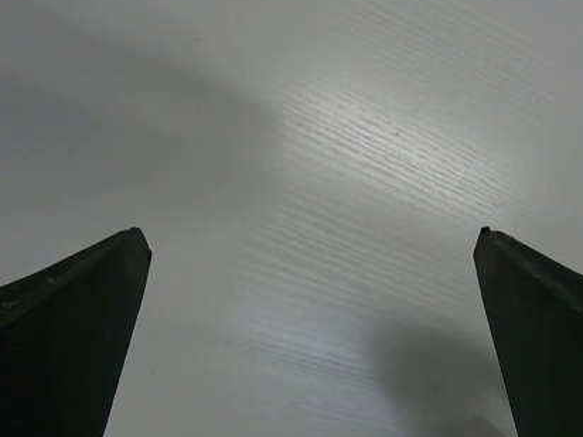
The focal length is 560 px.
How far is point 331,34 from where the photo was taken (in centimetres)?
28.1

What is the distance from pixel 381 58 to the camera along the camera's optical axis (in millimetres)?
289

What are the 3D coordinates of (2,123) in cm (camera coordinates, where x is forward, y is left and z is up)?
(26.8, 13.6, 4.5)

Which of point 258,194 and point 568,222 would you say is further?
point 568,222

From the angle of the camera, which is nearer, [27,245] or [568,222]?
[27,245]

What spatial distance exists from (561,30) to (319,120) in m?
0.15

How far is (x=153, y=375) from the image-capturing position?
31.7 centimetres

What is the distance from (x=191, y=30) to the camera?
0.27m

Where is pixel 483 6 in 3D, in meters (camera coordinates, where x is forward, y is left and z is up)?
(0.290, -0.106, 0.117)

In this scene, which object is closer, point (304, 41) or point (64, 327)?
point (64, 327)

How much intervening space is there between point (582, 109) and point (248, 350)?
243 millimetres

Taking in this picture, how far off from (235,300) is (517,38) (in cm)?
21.6

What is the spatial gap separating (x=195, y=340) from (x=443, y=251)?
5.93 inches

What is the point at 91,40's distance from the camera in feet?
0.87

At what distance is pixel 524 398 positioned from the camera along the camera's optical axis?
0.11m

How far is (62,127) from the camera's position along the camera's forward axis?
0.27 metres

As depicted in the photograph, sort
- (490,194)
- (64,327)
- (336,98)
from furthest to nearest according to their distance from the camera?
(490,194), (336,98), (64,327)

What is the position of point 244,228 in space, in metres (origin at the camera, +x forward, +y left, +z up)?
(0.302, 0.025, -0.005)

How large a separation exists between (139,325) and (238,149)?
109mm

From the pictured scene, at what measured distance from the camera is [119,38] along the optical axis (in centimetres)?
26.6

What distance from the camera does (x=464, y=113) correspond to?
0.31 meters

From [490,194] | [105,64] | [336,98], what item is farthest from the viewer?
[490,194]

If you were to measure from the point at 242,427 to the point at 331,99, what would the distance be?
19.6cm
